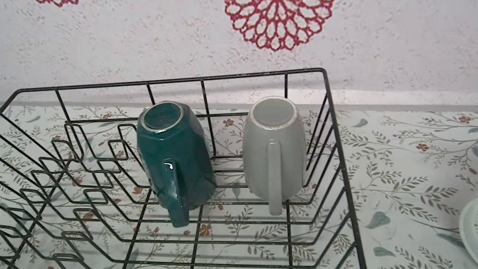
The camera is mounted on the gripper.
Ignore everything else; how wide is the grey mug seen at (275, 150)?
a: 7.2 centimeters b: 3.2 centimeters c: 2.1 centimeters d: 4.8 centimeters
a
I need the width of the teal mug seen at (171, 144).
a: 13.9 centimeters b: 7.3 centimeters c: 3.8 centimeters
b
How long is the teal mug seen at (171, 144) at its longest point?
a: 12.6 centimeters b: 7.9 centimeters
a
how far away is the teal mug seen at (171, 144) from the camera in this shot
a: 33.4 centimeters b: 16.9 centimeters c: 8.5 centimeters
a
